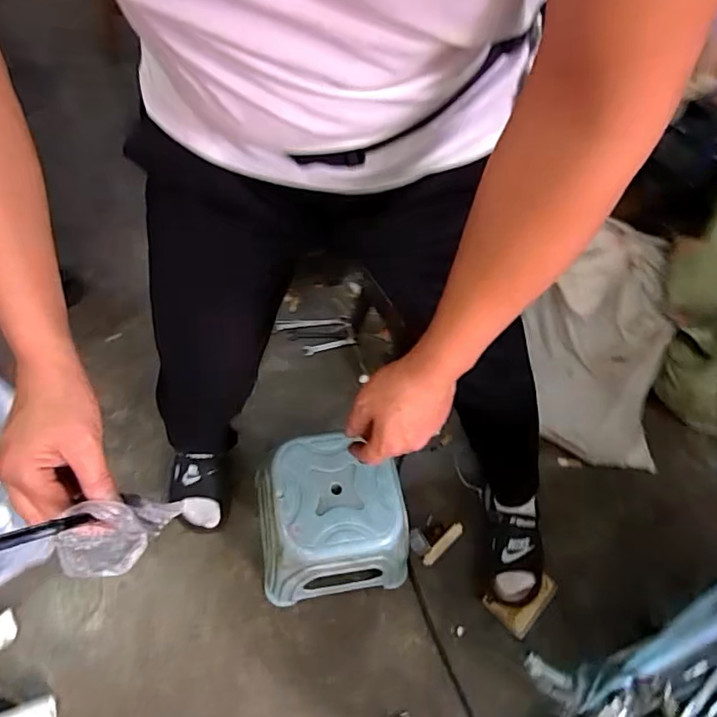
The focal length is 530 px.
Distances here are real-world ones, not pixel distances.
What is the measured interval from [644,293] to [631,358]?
0.15 meters

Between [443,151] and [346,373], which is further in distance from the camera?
[346,373]

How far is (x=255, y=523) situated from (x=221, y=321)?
60.6 cm

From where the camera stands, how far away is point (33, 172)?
38.5 cm

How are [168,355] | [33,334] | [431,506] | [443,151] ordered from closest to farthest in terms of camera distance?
[33,334], [443,151], [168,355], [431,506]

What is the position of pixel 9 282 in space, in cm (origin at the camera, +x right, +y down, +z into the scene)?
(-25.9, -5.6, 37.2)

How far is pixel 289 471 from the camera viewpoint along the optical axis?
922mm

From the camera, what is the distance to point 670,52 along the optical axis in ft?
0.85

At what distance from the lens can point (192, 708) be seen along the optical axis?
0.92m

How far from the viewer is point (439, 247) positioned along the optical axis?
22.60 inches

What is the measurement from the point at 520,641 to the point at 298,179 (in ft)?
3.16

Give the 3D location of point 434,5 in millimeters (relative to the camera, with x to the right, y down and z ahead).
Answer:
(37, -173, 258)

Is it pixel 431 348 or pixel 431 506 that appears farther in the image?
pixel 431 506

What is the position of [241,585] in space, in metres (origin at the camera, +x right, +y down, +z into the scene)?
(-0.231, 0.441, 1.019)

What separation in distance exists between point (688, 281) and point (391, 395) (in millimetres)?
996

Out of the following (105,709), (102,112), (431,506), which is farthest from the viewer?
(102,112)

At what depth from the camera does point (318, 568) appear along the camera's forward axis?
2.891 feet

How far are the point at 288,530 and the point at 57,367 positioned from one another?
1.863 feet

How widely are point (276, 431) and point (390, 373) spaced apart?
0.74m

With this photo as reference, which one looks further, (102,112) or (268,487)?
(102,112)

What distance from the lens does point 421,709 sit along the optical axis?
949 mm

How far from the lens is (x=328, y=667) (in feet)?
3.17

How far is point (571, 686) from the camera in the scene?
76.5 centimetres
